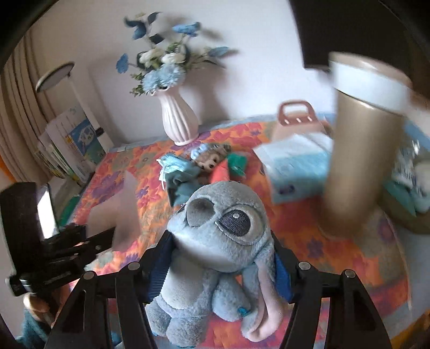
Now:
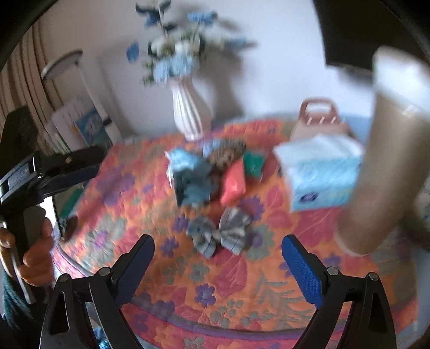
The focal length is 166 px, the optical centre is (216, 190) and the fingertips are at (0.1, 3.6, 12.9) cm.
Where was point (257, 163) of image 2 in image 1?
[240, 163]
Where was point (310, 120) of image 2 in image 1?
[288, 121]
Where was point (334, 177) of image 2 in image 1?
[310, 171]
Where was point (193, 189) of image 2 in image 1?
[184, 190]
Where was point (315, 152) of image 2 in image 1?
[292, 150]
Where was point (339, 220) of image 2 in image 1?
[317, 208]
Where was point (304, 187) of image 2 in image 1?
[283, 182]
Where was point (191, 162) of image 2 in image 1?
[181, 165]
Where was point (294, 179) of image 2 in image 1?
[274, 175]
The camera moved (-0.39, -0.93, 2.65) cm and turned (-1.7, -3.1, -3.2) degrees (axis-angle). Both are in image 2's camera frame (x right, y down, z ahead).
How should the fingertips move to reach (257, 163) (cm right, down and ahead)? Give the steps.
Match in image 1: (240, 163)
Lens distortion: small
With the camera's turn undone = (240, 163) rotated by (1.7, 3.1, 3.2) degrees = (251, 159)
Shift in x = 251 - 257 = -6 px, too small to triangulate
Depth ≈ 25.1 cm
Right of the camera ≈ 6.3 cm
Down from the camera ≈ -4.2 cm
Offset = (right, down, depth) - fingertips = (6.3, -4.2, 25.1) - (0.1, 3.6, 12.9) = (6.2, -7.8, 12.2) cm
Between the fingers? no
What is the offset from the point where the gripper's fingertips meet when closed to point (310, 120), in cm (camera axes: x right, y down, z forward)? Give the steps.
Match in image 1: (288, 121)
Lens distortion: too large to triangulate
Depth ≈ 21.4 cm
Right of the camera ≈ 14.8 cm
Down from the camera ≈ -11.0 cm
Offset = (right, down, depth) - fingertips = (14.8, -11.0, 21.4) - (0.1, 3.6, 12.9) = (14.7, -14.6, 8.5) cm
Between the fingers? no
